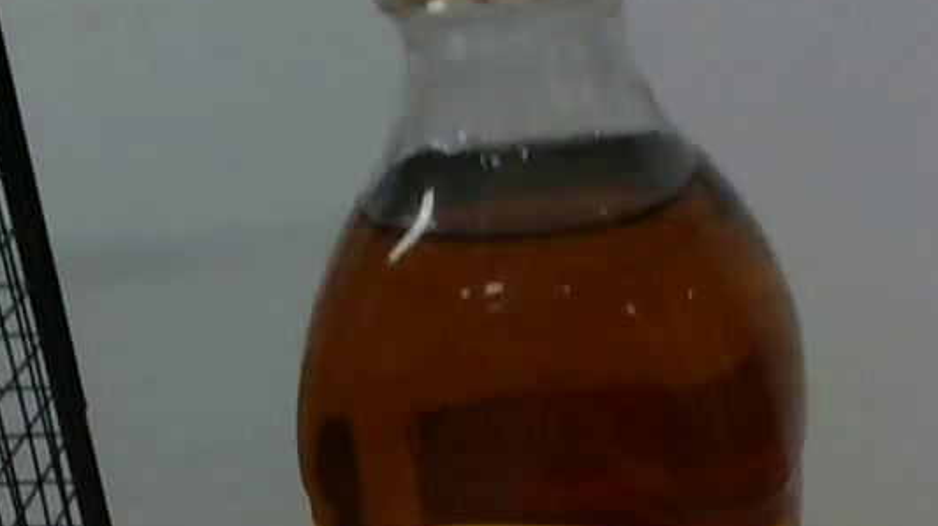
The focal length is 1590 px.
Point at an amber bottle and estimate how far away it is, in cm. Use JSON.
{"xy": [556, 509], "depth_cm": 25.1}
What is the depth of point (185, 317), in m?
0.503
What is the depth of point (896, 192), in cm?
47.2
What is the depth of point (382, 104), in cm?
45.7
